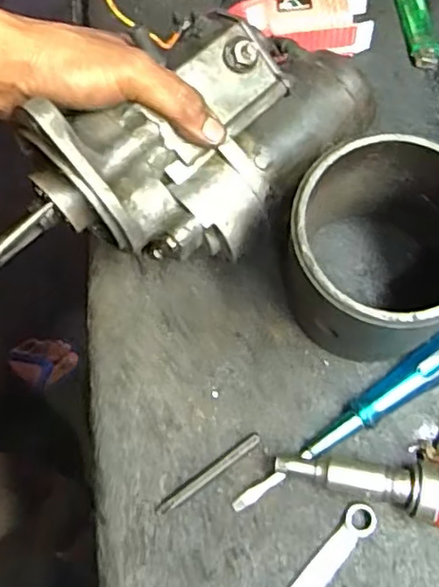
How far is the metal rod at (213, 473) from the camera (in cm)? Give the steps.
Edge pixels: (157, 512), (259, 435)
Actual size ~ 8.1 cm
Apparent size = sqrt((259 - 157)**2 + (512 - 435)**2) = 128 px
Focal length ~ 640 px
Depth = focal length * actual size / apparent size = 640 * 8.1 / 128 = 40.5 cm
